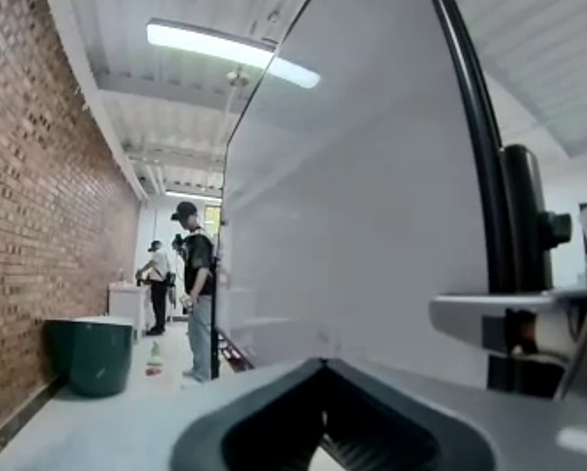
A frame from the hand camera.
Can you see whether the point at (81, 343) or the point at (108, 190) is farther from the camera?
Looks like the point at (108, 190).
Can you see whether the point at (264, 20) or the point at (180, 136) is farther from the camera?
Looks like the point at (180, 136).
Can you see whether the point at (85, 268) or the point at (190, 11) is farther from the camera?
Looks like the point at (85, 268).
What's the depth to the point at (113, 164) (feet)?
8.3 feet.
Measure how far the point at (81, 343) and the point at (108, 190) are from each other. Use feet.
It comes to 5.6 feet.
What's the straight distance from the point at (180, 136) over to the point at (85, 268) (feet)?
roughly 6.0 feet
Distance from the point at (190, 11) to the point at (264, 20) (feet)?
Just about 1.6 feet.
